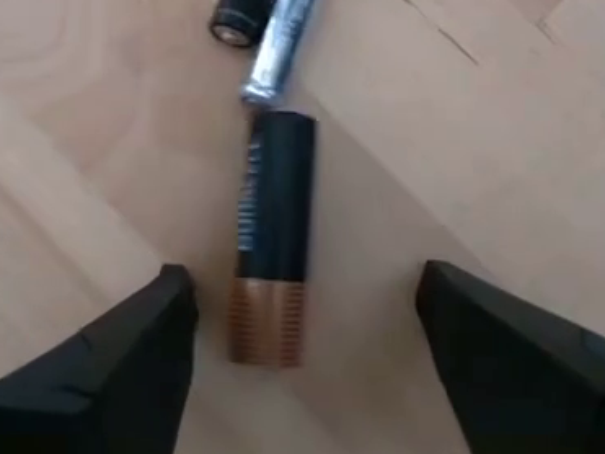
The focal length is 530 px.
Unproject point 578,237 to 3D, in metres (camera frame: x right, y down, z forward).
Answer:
(0.056, 0.002, 0.112)

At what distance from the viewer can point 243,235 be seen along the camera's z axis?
100 millimetres

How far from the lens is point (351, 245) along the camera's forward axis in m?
0.107

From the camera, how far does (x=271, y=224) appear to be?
9.8cm

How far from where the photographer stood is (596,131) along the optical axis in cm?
11.4

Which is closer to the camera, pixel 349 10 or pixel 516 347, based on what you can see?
pixel 516 347

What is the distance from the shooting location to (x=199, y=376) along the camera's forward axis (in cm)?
10.2

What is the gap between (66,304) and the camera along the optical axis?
10.0 centimetres

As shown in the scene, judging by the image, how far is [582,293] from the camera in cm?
11.2

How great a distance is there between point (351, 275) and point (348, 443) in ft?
0.105

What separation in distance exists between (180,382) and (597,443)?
6.2cm

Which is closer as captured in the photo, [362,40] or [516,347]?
[516,347]

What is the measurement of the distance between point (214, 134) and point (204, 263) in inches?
1.02

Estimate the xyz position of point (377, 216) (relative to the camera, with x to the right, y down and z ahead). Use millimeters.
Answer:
(15, -2, 108)

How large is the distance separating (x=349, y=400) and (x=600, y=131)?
0.249ft

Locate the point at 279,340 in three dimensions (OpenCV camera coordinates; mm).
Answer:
(-4, 21, 99)

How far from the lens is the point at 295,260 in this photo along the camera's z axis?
3.91 inches

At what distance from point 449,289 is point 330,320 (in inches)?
0.92

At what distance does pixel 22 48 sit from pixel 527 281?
113 mm

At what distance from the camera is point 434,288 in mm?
104

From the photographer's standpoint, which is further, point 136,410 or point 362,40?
point 362,40
